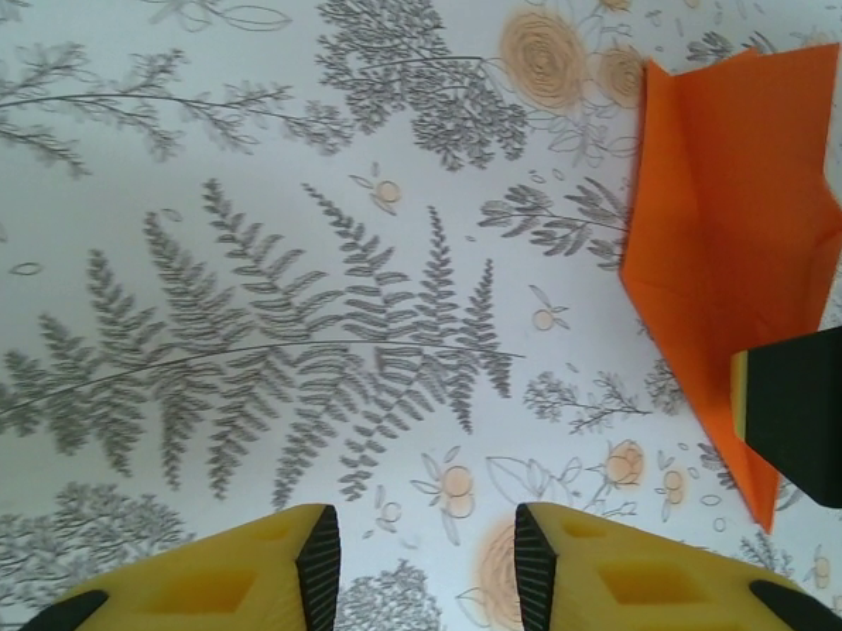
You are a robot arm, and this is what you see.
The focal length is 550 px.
**Question:** Advance the TCP 3 inches along its approach direction: would it remain short of the orange paper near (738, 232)?
**Answer:** yes

**Question:** Side offset from my fingertips to the orange paper? Roughly is fine.
**Answer:** With respect to the gripper tips, the lateral displacement of the orange paper is 5 inches to the right.

